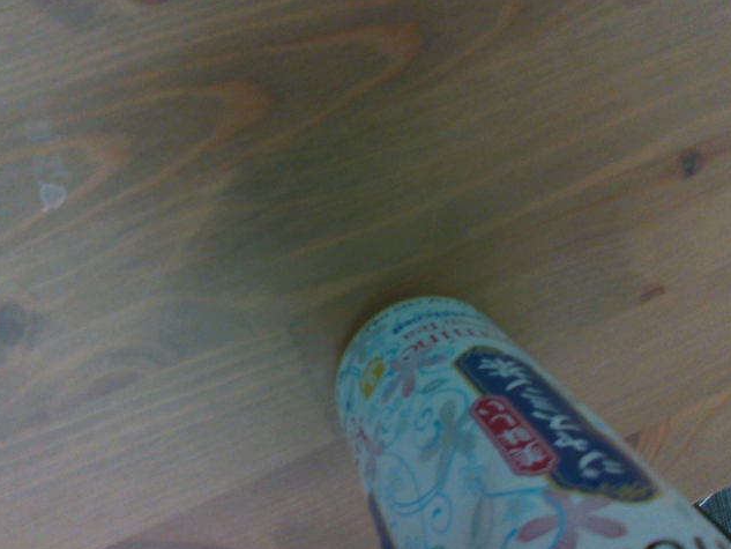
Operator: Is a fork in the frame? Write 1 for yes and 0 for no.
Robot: 0
Operator: What's the depth of the point at x=163, y=366 in this frame? Tell me briefly.
Robot: 20.8 centimeters from the camera.
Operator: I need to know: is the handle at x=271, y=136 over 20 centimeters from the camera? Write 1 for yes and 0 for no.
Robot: I don't see any handle in this image.
Operator: Tell me whether the point at x=240, y=163 is closer to the camera than the can at x=490, y=449. Write 1 for yes and 0 for no.
Robot: 0
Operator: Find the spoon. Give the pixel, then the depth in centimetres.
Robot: I'd need a view that shows the spoon, and this one doesn't.
